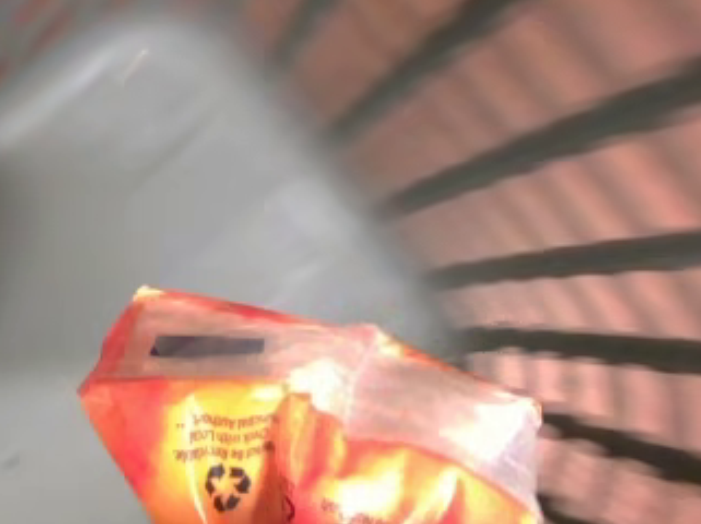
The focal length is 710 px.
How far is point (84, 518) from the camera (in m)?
0.289
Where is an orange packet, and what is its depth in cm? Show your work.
Location: (324, 459)
Opposite edges: (127, 478), (533, 478)
Apparent size = 533 − 127 = 406 px
Real size ≈ 4.0 cm
Depth = focal length × real size / apparent size = 710 × 4.0 / 406 = 7.0 cm
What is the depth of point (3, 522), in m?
0.286
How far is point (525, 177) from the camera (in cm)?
19.0
